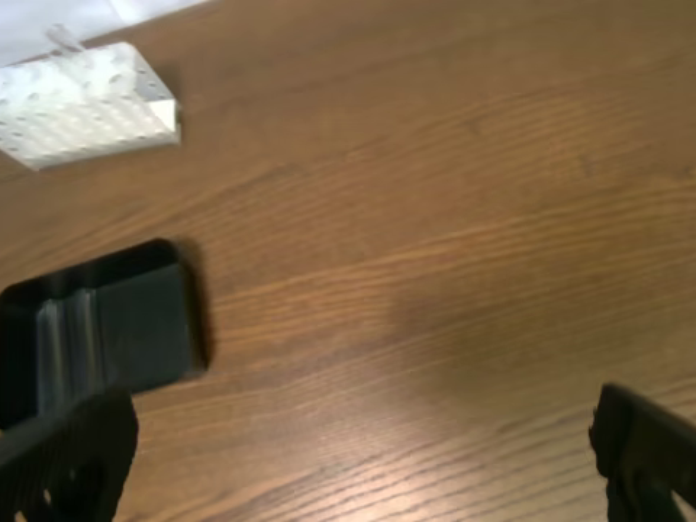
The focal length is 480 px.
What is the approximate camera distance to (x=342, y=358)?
1.311 feet

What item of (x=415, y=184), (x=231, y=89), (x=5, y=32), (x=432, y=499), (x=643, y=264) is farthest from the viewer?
(x=5, y=32)

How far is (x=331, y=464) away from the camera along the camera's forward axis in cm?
37.3

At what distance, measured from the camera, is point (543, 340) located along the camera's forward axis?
1.232 ft

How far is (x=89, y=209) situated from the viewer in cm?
50.4

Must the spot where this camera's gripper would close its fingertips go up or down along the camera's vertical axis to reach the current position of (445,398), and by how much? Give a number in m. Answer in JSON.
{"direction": "down", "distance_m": 0.079}

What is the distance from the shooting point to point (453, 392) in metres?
0.375

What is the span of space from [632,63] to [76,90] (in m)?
0.526

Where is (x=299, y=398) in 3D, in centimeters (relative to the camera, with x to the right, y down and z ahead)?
(-4.0, 11.4, 39.5)

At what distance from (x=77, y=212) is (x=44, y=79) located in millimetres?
131

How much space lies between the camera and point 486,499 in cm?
34.5

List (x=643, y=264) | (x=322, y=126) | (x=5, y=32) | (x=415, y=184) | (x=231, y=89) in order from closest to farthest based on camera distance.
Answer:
1. (x=643, y=264)
2. (x=415, y=184)
3. (x=322, y=126)
4. (x=231, y=89)
5. (x=5, y=32)

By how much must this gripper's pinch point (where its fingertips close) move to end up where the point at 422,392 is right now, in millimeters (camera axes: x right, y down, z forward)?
(57, 76, 282)

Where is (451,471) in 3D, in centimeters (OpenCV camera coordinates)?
(7.9, 16.1, 35.5)

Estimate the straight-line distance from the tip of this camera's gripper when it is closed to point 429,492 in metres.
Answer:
0.300

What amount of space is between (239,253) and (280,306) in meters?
0.069

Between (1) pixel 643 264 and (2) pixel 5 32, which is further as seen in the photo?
(2) pixel 5 32

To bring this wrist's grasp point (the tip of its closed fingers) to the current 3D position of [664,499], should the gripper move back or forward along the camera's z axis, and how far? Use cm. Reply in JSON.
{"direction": "back", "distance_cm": 2.9}

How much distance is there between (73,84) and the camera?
44.4cm

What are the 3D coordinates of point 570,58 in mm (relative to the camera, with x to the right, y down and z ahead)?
(221, -201, 461)

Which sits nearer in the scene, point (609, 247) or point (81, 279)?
point (609, 247)

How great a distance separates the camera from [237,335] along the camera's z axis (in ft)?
1.393

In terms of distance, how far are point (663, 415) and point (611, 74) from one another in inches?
18.52

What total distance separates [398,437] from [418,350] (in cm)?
7.1

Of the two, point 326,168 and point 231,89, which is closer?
point 326,168

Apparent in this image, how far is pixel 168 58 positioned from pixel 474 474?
0.542 m

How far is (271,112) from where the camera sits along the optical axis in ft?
1.654
